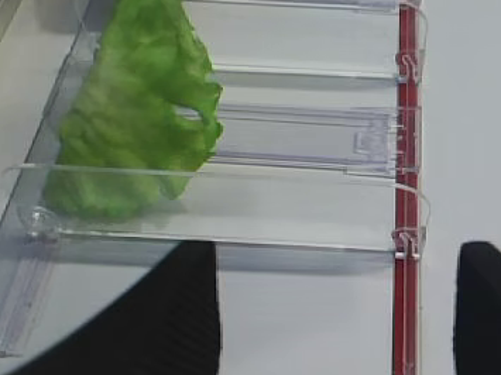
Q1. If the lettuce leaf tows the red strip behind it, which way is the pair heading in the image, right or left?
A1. Left

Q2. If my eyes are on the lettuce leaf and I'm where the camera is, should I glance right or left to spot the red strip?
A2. Right

